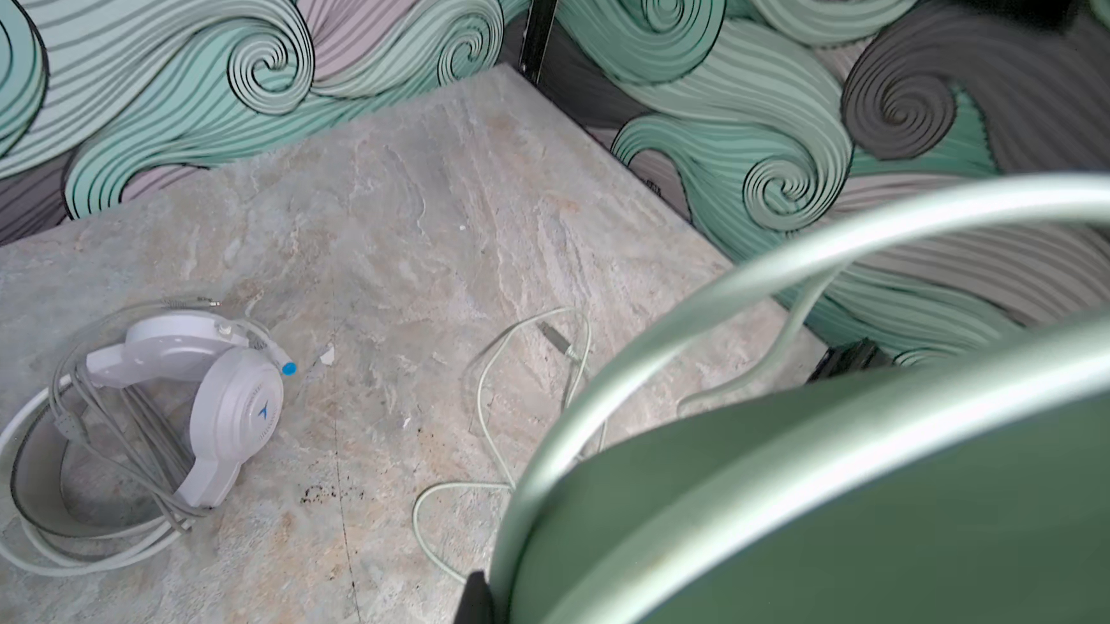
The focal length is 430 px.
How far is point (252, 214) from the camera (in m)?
0.549
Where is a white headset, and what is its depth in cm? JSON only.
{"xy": [228, 391], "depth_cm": 34.9}
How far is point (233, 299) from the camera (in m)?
0.491
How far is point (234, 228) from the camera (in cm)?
53.3
